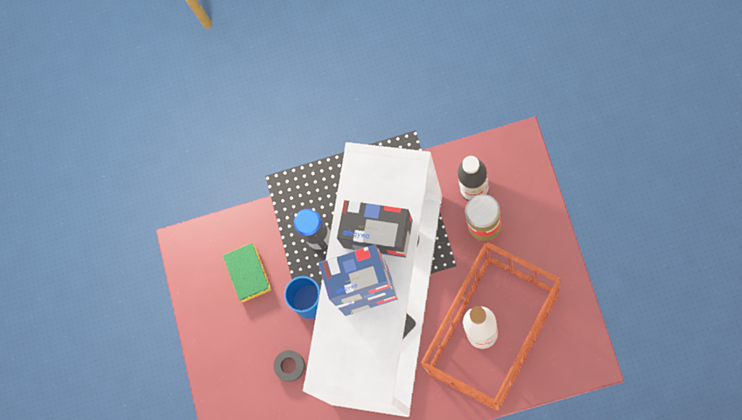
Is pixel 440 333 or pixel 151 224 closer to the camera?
pixel 440 333

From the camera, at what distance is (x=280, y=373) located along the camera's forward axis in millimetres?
2162

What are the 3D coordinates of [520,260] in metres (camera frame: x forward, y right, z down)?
(2.032, 0.278, 0.094)

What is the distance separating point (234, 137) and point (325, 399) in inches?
49.96

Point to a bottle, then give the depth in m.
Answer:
(472, 178), 2.078 m

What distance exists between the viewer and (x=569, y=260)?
2.161 m

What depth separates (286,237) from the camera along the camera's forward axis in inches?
88.59

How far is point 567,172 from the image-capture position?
2954mm

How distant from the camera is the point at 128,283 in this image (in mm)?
3042

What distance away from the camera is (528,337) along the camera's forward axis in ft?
6.543

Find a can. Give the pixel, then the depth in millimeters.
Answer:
[312,228], 2107 millimeters

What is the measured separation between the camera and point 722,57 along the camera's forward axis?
2.977 meters

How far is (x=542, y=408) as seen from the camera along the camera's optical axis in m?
2.806

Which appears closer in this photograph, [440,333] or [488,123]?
[440,333]

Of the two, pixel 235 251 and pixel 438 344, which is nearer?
pixel 438 344

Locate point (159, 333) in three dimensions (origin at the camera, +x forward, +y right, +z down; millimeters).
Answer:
(2993, -579, 339)

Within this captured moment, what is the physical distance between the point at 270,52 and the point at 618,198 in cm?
107.0

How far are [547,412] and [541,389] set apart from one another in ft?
2.390

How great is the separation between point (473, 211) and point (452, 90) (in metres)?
1.028
